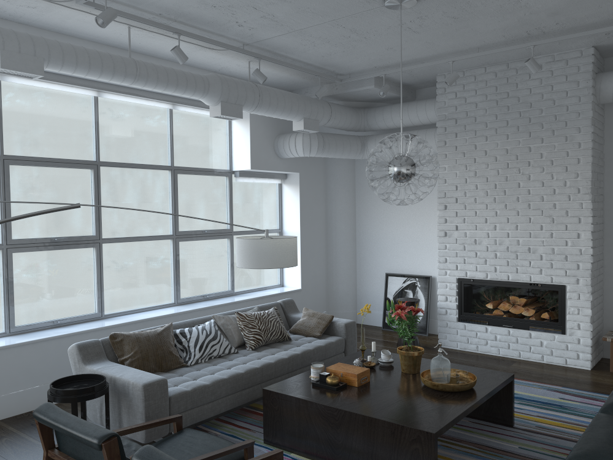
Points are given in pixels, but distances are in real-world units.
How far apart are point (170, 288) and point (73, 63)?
20868 millimetres

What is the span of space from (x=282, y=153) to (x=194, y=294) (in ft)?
65.6

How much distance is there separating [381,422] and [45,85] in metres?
4.12

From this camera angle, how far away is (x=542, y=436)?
3890 mm

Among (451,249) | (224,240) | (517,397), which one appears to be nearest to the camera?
(517,397)

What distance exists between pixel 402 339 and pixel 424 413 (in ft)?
10.4

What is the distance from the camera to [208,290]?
26690 mm

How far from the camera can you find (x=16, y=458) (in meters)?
3.69

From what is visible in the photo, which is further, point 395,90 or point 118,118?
point 118,118

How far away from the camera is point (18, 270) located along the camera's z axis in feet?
57.9

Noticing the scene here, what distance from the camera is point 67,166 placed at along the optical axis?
5.15m

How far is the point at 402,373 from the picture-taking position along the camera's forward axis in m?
4.14

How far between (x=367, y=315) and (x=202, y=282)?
771 inches

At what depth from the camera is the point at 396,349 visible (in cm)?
640

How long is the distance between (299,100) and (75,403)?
398 centimetres

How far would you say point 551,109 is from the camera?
18.4ft

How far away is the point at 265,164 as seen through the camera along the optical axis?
6.82 meters

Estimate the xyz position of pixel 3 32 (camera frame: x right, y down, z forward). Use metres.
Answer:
(-2.07, -1.35, 3.73)

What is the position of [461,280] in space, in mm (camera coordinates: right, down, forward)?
(1793, 588, 6285)

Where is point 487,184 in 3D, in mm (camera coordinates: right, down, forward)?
(2013, -505, 6052)

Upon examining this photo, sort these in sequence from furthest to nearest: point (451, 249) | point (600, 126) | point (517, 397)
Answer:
point (451, 249) → point (600, 126) → point (517, 397)

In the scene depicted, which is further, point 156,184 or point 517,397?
point 156,184
